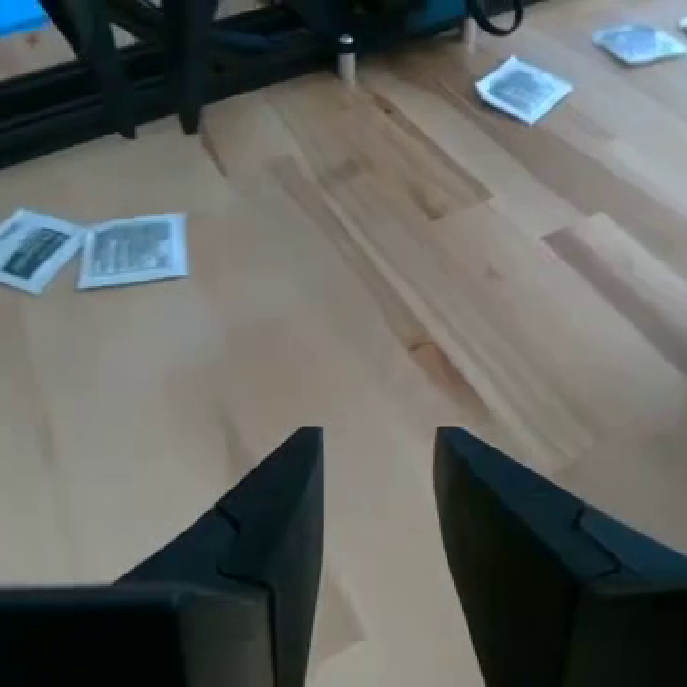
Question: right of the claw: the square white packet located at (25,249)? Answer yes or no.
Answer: No.

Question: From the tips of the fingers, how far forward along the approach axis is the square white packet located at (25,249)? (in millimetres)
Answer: Approx. 246mm.

